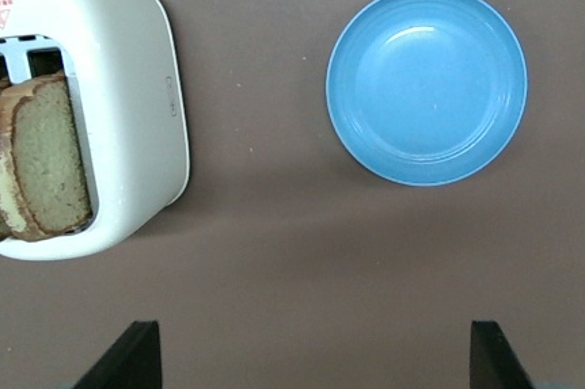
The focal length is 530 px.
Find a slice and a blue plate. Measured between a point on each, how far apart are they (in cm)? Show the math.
Slice: pixel (30, 151), depth ≈ 33.6 cm
Blue plate: pixel (425, 90), depth ≈ 53.5 cm
Offset in the image plane ≈ 28.8 cm
Depth offset = 53.5 - 33.6 = 19.9 cm
Straight-line distance = √(offset in the image plane² + depth offset²) = √(28.8² + 19.9²) = 35.0 cm
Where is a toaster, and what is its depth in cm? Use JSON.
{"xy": [18, 22], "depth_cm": 37.1}
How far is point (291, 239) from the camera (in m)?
0.570
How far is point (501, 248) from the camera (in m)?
0.572
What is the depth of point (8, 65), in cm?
38.0
